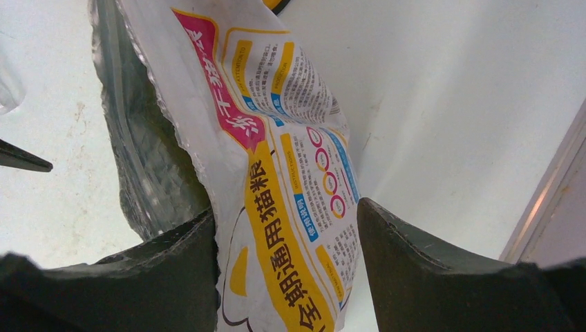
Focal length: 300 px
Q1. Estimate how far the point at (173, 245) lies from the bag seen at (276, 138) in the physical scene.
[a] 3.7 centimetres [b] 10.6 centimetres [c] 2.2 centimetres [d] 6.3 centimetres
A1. b

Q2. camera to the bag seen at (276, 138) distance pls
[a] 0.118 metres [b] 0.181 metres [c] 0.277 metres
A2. b

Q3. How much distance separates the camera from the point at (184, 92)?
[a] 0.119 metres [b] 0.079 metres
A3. a

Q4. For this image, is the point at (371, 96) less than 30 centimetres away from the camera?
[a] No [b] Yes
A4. a

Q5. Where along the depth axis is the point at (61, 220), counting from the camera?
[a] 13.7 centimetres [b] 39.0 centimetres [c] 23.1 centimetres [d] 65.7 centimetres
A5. b

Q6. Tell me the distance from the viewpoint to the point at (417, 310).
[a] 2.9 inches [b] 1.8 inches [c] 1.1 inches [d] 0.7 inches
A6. a

